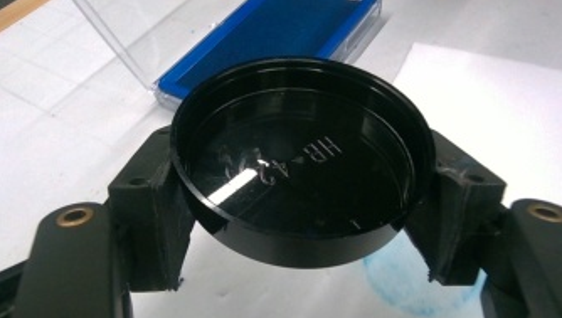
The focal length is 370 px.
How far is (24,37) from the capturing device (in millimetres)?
319

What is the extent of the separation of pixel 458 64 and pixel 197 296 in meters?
0.191

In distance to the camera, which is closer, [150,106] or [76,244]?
[76,244]

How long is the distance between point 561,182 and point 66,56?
334 millimetres

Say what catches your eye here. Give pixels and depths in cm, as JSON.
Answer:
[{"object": "round black cap", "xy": [300, 174], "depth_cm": 9.4}]

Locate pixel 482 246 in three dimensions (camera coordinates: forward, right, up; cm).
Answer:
(7.6, 4.2, -1.8)

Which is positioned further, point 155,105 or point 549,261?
point 155,105

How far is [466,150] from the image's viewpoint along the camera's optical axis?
0.590 ft

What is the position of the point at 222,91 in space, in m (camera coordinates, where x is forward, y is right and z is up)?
(0.108, -0.017, 0.020)

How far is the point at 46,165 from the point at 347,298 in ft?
0.623

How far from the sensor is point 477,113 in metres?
0.193

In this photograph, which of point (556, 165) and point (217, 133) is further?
point (556, 165)

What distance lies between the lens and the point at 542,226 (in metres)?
0.066

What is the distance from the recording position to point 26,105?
0.256 metres

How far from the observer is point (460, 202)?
7.4 centimetres

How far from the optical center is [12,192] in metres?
0.206

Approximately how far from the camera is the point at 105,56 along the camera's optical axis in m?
0.280
